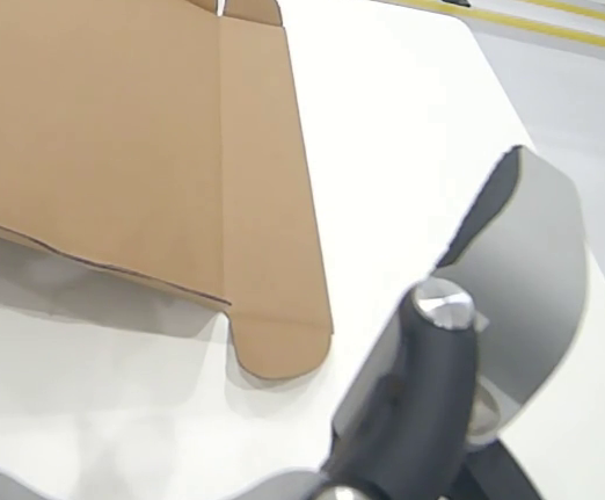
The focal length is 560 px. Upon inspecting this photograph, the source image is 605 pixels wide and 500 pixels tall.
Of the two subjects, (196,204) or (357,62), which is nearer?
(196,204)

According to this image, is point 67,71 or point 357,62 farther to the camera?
point 357,62

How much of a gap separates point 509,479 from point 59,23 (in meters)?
0.37

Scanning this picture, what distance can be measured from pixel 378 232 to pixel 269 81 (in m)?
0.15

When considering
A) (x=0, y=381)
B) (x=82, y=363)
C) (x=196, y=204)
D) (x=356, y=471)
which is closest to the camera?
(x=356, y=471)

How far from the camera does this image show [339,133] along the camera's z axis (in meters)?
0.45

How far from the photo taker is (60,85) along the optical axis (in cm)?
31.6

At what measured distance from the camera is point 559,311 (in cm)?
9.5

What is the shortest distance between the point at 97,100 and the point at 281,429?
21.8 cm

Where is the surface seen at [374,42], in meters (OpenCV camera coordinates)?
(0.073, -0.200, 0.552)

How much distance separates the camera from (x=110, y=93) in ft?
1.12

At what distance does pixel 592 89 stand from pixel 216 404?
2483mm

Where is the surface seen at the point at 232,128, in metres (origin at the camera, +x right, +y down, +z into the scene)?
(-0.049, -0.089, 0.410)

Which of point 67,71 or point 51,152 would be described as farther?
point 67,71

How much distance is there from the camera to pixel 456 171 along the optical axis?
1.555ft

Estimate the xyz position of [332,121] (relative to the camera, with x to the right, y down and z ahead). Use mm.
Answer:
(25, -103, 460)

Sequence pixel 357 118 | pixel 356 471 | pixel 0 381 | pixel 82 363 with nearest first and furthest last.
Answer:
pixel 356 471
pixel 0 381
pixel 82 363
pixel 357 118

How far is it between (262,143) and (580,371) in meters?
0.24

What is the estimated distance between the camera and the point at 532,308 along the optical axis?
94 mm

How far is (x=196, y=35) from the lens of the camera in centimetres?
44.8

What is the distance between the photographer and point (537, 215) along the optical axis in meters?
0.10

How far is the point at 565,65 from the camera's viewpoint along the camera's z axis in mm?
2435
